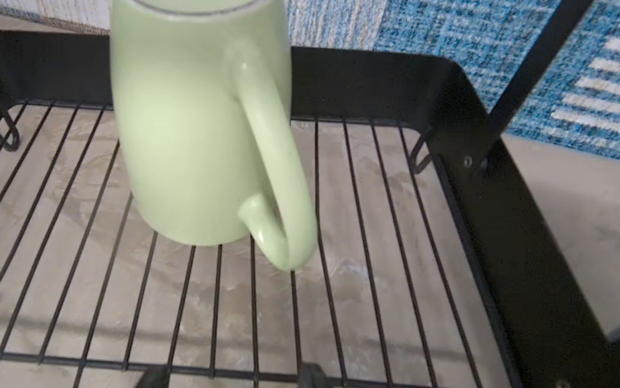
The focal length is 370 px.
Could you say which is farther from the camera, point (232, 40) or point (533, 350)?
point (533, 350)

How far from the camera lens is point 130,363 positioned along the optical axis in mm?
160

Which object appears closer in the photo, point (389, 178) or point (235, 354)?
point (235, 354)

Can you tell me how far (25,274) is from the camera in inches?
6.81

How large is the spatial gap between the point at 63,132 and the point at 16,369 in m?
0.139

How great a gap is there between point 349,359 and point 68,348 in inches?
5.16

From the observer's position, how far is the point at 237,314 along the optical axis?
7.29 inches

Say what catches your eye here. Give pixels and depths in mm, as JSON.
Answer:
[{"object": "pale green mug", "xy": [195, 108], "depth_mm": 138}]

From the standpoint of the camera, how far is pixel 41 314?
6.50 inches

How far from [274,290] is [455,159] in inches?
4.69

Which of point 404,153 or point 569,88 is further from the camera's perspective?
point 569,88

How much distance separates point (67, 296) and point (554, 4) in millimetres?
341

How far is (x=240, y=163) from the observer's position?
157mm

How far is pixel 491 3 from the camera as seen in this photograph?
0.932ft

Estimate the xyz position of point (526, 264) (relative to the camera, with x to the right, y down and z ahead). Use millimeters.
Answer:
(84, 26, 174)

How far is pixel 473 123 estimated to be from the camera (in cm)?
21.1

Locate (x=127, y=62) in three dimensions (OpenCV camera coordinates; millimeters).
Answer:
(-71, -48, 134)

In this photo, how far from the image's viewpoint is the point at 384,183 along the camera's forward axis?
0.251 meters
